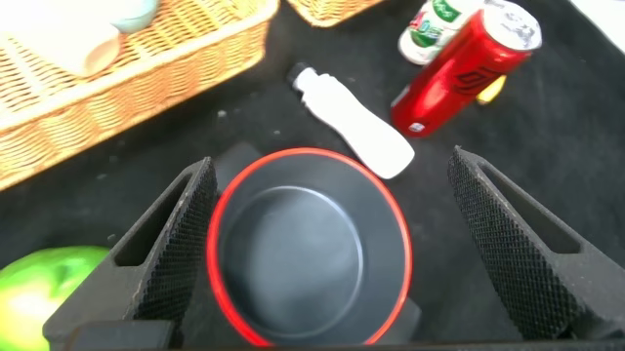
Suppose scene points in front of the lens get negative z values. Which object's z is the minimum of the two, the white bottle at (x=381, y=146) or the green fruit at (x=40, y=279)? the white bottle
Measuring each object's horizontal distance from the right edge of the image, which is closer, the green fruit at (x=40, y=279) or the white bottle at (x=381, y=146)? the white bottle
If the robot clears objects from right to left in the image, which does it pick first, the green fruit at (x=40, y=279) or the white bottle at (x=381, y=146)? the white bottle
